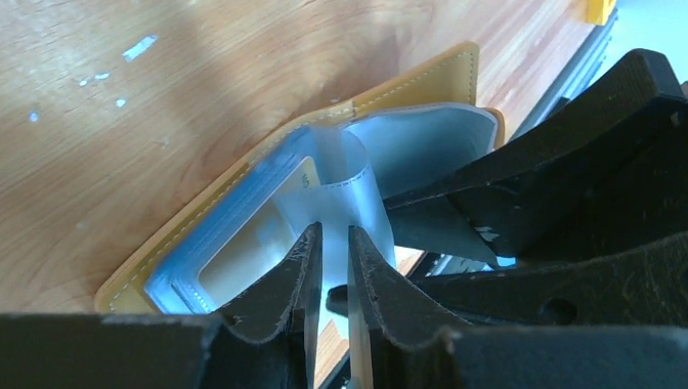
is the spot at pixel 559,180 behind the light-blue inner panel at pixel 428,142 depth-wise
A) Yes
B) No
B)

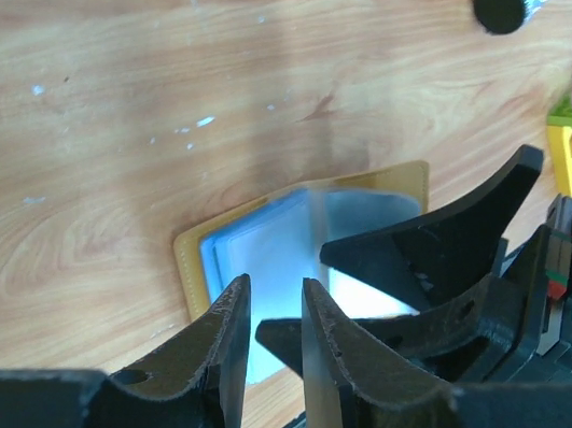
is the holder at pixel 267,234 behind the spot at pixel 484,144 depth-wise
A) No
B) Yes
A)

